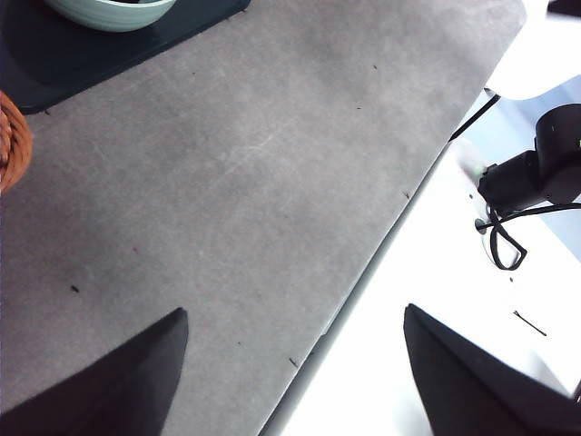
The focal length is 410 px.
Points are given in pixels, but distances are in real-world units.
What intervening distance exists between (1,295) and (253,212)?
174 millimetres

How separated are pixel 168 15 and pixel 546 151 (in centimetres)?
37.6

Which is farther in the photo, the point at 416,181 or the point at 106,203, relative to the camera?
the point at 416,181

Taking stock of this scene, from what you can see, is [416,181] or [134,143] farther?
[416,181]

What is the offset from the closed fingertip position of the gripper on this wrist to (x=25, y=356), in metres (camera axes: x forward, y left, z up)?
(0.108, 0.153, -0.048)

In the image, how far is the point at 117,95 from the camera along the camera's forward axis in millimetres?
310

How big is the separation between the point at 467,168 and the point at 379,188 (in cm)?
15.7

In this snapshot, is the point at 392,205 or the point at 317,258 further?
the point at 392,205

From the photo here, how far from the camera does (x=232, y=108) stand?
1.180ft

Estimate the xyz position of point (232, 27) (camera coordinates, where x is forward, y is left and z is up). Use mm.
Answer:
(391, 61, 180)

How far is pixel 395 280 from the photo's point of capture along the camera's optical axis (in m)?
0.388

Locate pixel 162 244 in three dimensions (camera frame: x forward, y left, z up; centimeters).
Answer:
(29.0, 9.5, -1.8)

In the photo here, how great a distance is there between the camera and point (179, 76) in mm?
343

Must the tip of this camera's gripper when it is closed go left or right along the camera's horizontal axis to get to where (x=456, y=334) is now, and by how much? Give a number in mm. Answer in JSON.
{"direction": "right", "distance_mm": 38}

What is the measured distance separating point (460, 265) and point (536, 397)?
38.9 cm

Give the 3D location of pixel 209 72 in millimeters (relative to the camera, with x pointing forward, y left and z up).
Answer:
(360, 77, 127)

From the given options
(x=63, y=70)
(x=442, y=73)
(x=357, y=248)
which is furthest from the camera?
(x=442, y=73)

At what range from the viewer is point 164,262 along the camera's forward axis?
11.31 inches

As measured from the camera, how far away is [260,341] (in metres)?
0.304

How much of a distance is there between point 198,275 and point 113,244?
6.0 cm

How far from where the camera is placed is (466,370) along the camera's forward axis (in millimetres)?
84

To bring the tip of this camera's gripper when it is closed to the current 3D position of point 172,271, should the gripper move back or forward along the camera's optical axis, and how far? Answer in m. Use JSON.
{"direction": "forward", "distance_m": 0.165}

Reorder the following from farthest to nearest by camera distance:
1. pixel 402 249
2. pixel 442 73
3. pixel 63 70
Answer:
pixel 442 73
pixel 402 249
pixel 63 70

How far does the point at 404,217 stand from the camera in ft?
1.398

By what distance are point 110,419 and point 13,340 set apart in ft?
0.642

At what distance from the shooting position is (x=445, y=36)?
23.27 inches

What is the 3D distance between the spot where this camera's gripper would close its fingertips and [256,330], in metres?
0.192
